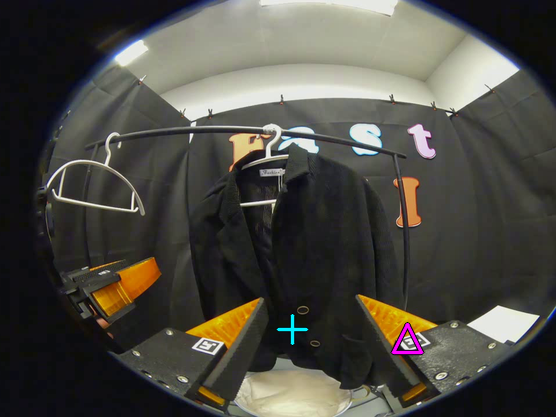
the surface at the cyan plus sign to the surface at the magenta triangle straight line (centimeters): 36.9
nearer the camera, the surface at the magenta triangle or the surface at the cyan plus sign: surface at the magenta triangle
